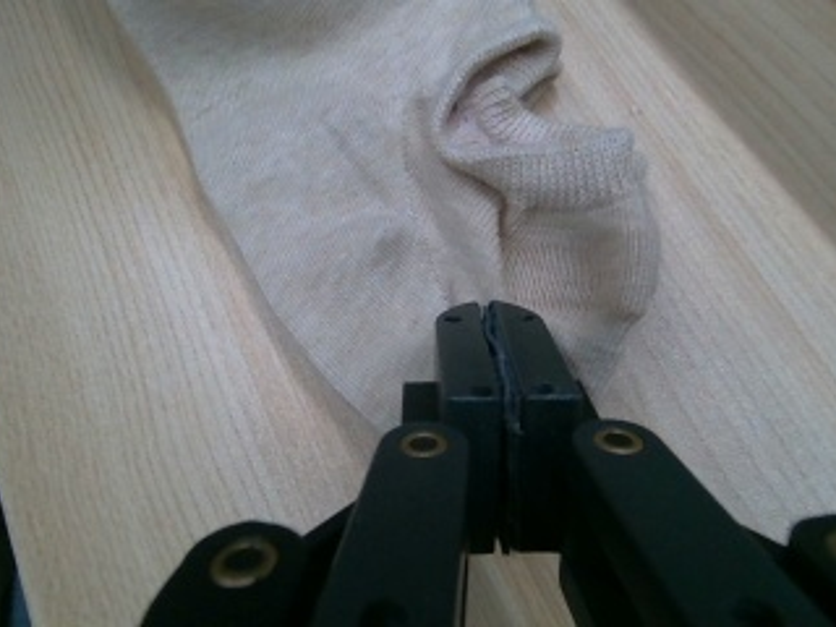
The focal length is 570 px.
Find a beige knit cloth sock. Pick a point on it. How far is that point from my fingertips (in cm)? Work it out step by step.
Where the fingertips would meet: pixel (480, 346), depth ≈ 11.2 cm
Beige knit cloth sock: pixel (411, 202), depth ≈ 11.3 cm
Ahead = object depth − fingertip depth = 11.3 − 11.2 = 0.1 cm
Right of the fingertips ≈ -1.4 cm
Down from the fingertips ≈ -2.8 cm
Total distance = √(ahead² + right² + down²) = √(0.1² + (-1.4)² + (-2.8)²) = 3.1 cm
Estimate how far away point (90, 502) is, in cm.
11.2
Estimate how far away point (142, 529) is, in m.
0.11
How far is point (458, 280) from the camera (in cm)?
10.6
